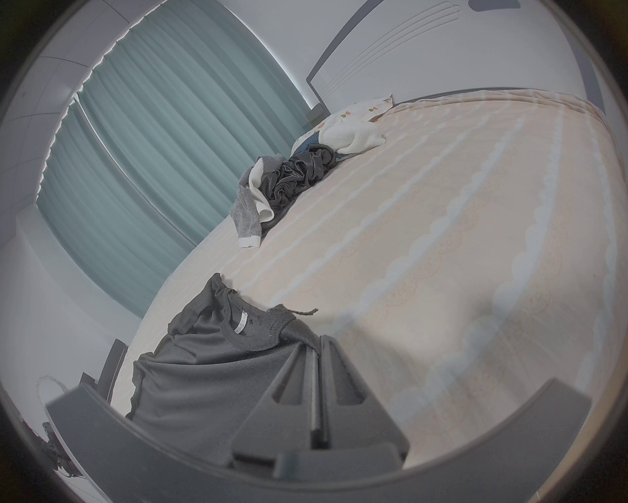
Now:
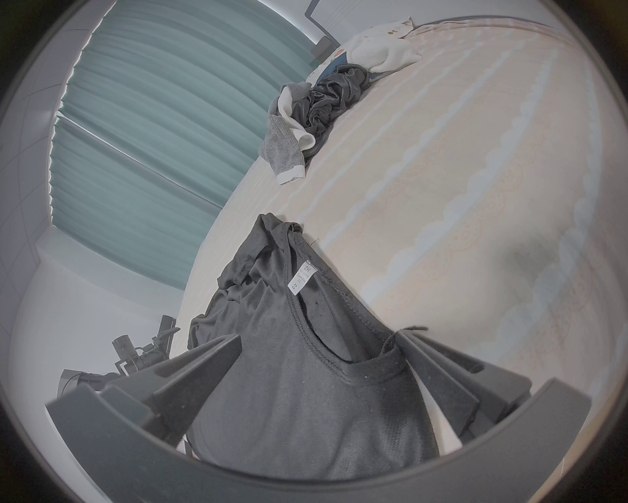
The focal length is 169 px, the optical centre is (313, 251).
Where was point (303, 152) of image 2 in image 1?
[262, 224]
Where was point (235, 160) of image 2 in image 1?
[217, 202]
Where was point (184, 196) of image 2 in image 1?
[163, 225]
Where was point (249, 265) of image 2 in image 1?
[194, 319]
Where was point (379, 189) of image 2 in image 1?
[299, 281]
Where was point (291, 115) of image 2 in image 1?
[259, 187]
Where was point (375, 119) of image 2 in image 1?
[323, 205]
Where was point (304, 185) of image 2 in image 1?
[255, 256]
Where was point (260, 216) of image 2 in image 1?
[213, 277]
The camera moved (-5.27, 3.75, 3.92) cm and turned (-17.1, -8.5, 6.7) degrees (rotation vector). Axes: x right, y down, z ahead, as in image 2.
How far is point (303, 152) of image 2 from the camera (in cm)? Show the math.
Same point in image 1: (262, 224)
Lens distortion: too large to triangulate
Estimated depth ≈ 30.4 cm
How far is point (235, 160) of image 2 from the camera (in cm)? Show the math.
Same point in image 1: (217, 202)
Lens distortion: too large to triangulate
Estimated depth ≈ 133.8 cm
